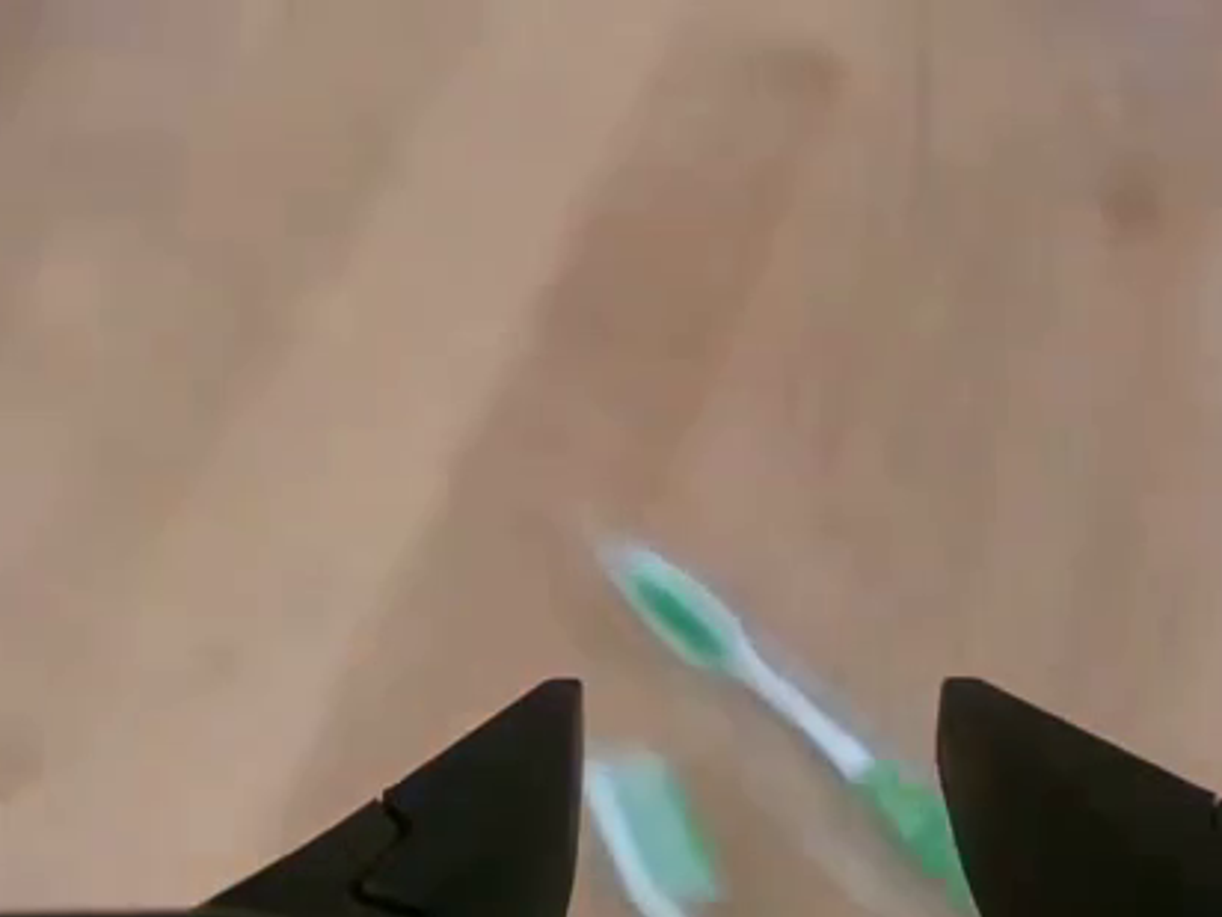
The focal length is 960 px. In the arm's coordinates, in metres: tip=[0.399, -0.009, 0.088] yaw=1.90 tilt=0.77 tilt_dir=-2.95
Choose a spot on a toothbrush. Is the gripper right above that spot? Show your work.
Toothbrush: pixel (633, 790)
Where the gripper would land: (661, 818)
Gap right in the picture ≈ -0.006 m
Gap up in the picture ≈ 0.005 m
Picture right, in the arm's axes = (cos(yaw), sin(yaw)) = (cos(1.90), sin(1.90)) = (-0.323, 0.946)
Picture up, in the arm's axes = (-sin(yaw), cos(yaw)) = (-0.946, -0.323)
Move = gap right × picture right + gap up × picture up = -0.006 × (-0.323, 0.946) + 0.005 × (-0.946, -0.323) = (-0.003, -0.007) m
Goal = tip + move = (0.399, -0.009) + (-0.003, -0.007) = (0.396, -0.016) m
Length of the move = √((-0.003)² + (-0.007)²) = 0.008 m
Lined up (within 0.02 m)? 0.008 < 0.02, so yes
